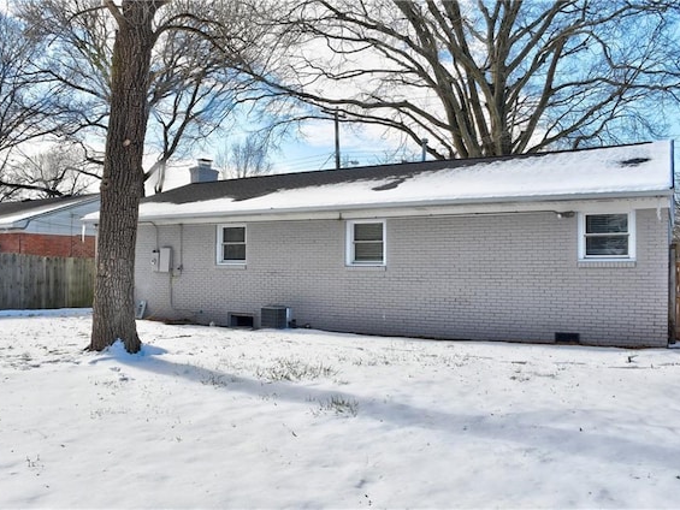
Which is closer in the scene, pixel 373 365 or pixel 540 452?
pixel 540 452

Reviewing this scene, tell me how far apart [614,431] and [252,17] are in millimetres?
10350

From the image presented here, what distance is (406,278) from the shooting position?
37.1ft

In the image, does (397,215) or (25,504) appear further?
(397,215)

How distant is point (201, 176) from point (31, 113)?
1661 centimetres

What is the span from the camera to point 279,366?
7.16 metres

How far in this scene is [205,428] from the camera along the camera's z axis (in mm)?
4530

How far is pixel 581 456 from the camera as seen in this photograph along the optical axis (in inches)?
154

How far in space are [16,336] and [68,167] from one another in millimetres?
26785

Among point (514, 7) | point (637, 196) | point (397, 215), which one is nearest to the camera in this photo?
point (637, 196)

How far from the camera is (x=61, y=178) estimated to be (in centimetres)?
3773

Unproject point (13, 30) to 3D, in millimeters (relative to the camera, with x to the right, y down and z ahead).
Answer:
(-14048, -9667, 24237)

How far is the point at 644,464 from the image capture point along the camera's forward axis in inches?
148

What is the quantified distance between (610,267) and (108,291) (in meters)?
7.97

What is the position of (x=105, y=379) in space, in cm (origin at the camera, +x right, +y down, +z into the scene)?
(-265, 141, 639)

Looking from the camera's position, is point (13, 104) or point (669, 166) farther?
point (13, 104)

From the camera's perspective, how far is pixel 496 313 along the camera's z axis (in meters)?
10.5

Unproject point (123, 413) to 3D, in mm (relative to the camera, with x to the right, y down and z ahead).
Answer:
(-1905, 1392, 4966)

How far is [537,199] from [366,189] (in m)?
3.93

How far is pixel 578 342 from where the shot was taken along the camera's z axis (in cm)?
982

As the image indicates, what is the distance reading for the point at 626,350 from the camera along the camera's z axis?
8864 millimetres

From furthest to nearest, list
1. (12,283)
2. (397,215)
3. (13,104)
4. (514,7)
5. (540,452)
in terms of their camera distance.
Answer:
(13,104) → (514,7) → (12,283) → (397,215) → (540,452)

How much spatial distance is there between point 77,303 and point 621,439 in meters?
16.6
